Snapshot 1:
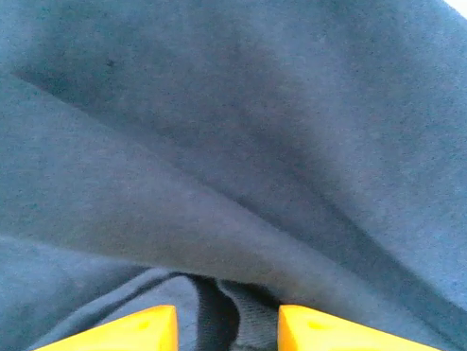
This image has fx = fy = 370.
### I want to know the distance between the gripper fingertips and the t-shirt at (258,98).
61 mm

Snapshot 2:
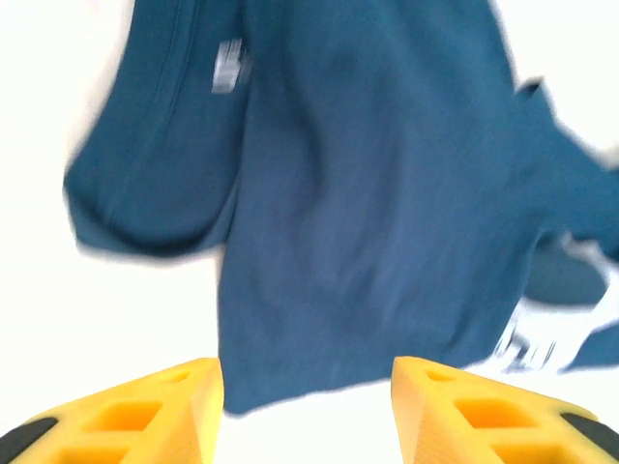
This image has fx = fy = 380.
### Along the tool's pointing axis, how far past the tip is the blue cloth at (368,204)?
115 mm

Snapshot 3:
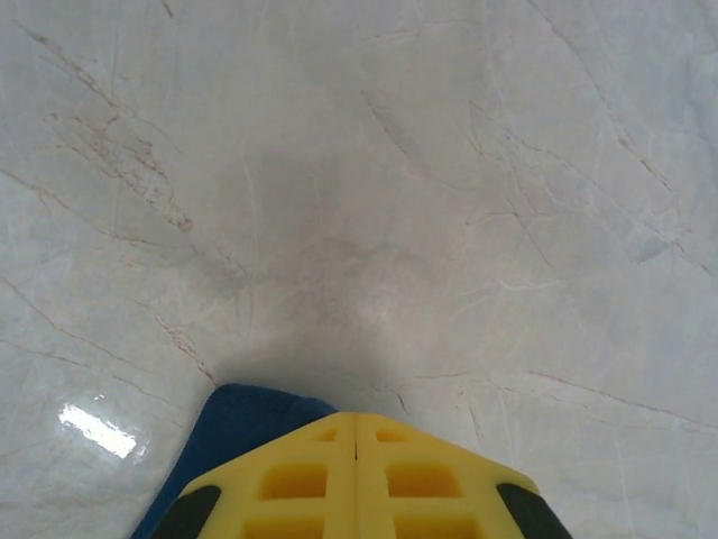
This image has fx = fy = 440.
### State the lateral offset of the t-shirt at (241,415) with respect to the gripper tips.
left by 29 mm

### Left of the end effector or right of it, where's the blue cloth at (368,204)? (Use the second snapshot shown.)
right

